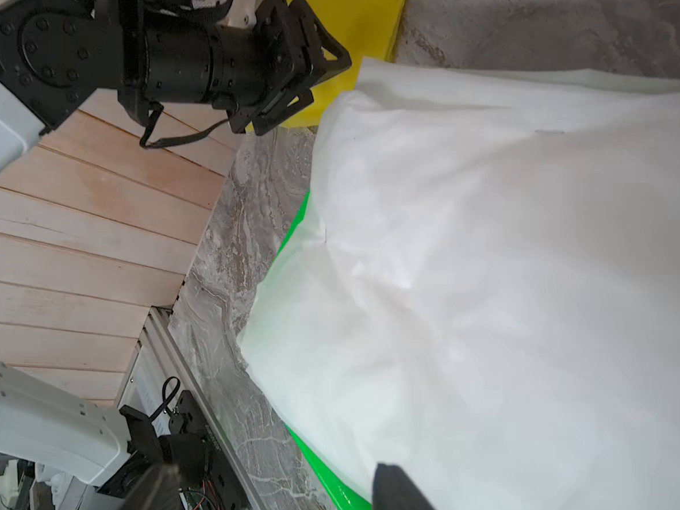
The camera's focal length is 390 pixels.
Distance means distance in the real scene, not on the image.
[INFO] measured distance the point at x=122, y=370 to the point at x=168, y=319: 15 centimetres
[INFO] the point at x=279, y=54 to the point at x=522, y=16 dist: 22 centimetres
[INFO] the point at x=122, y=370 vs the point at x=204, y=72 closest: the point at x=204, y=72
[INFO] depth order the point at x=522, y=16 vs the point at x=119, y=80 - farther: the point at x=522, y=16
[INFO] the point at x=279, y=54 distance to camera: 30 centimetres
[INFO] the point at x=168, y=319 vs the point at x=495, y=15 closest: the point at x=495, y=15
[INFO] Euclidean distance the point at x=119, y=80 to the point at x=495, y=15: 33 centimetres
